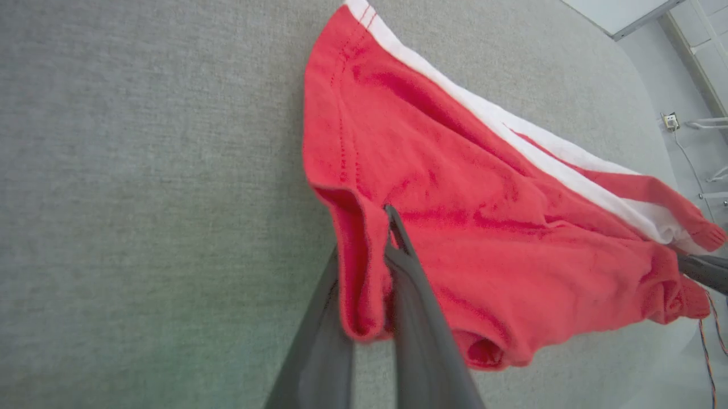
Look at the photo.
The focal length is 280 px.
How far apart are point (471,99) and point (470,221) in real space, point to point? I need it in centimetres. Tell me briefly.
~8.5 centimetres
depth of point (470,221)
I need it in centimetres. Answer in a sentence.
I'd estimate 16.3 centimetres.
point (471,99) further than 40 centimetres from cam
no
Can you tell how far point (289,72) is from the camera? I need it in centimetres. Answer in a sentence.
That's 13.4 centimetres.
